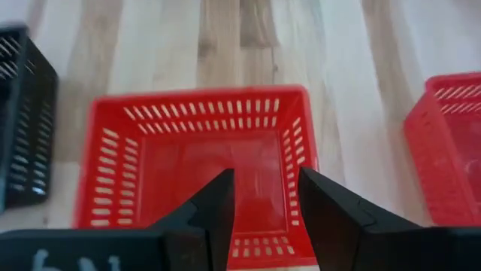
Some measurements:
The side of the image the black basket located at column 28, row 79 must move toward to reach the red basket located at column 169, row 138 is the right.
best vertical move in the frame to get away from the black basket located at column 28, row 79: down
The red basket located at column 169, row 138 is the target; the vertical direction the black basket located at column 28, row 79 needs to travel in the image is down.
